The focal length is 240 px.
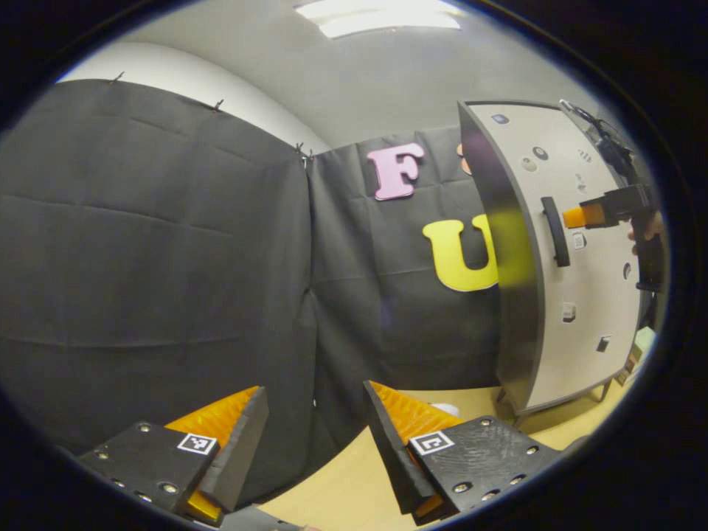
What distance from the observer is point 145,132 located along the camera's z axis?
1.461 ft

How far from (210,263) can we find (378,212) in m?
0.772

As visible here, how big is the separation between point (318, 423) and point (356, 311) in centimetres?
71.7

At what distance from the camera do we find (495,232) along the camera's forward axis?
65.1 centimetres

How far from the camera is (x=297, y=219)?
1133mm

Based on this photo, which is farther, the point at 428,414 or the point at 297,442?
the point at 297,442

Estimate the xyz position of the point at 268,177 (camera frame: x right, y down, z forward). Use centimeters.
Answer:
(-40.0, -49.4, 102.2)

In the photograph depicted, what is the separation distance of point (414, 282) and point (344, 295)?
0.317 m

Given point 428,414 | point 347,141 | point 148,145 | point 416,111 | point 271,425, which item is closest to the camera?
point 428,414

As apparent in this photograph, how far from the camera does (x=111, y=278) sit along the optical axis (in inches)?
14.16

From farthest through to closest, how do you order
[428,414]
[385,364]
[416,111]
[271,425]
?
[416,111]
[385,364]
[271,425]
[428,414]

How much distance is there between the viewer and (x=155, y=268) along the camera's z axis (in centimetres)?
49.1

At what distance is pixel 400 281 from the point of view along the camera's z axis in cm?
99.0

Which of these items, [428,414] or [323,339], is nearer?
[428,414]

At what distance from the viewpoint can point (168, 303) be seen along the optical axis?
50.7 cm

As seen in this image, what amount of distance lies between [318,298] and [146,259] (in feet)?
2.507

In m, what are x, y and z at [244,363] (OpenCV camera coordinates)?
(-0.366, 0.392, 0.685)

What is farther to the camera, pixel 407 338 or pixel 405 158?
pixel 405 158

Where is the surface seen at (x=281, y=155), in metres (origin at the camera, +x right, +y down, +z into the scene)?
(-0.381, -0.703, 1.145)

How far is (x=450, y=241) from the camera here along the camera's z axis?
3.034 feet

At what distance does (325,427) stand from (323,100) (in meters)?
3.150

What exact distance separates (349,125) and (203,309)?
2.805 m

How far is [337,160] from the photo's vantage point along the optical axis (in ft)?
4.087
